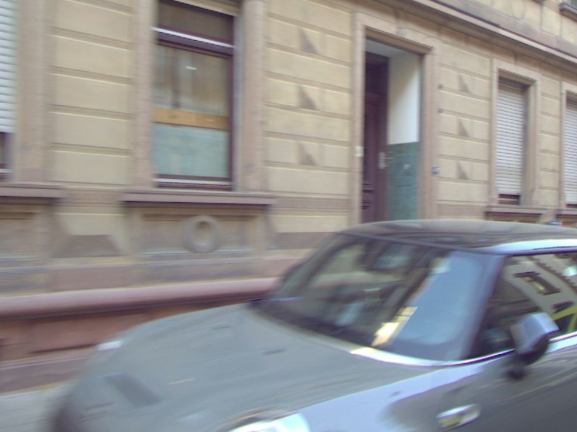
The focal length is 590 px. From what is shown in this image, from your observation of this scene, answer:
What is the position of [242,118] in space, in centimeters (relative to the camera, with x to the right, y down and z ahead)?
(-46, -97, 615)

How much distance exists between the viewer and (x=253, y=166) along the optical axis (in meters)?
6.08

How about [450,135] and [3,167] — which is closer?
[3,167]

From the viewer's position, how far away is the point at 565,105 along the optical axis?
9985mm

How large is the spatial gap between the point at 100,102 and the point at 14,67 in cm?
69

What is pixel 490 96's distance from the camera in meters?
8.64

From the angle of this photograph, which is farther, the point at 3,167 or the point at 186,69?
the point at 186,69

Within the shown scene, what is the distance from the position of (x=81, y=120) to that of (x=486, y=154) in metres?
5.85

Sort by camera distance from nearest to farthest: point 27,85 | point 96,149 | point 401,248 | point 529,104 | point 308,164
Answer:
point 401,248, point 27,85, point 96,149, point 308,164, point 529,104

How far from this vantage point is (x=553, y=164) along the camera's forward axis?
9.84 metres

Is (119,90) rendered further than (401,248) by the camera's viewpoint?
Yes

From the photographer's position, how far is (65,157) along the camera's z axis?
4981mm

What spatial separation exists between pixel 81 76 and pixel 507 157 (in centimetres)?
672

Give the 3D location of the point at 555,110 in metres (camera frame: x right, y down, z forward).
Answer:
(4.49, -1.70, 9.79)

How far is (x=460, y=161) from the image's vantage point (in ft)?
27.0

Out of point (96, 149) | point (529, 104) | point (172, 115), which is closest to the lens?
point (96, 149)

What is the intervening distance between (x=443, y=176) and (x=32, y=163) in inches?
207

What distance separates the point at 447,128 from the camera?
26.4 ft

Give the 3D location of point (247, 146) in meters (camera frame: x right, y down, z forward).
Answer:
(-0.42, -0.68, 6.11)

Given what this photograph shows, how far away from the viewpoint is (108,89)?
17.0ft

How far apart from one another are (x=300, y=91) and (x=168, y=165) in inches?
64.8

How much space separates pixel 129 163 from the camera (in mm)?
5315

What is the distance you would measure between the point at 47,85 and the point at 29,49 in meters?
0.29
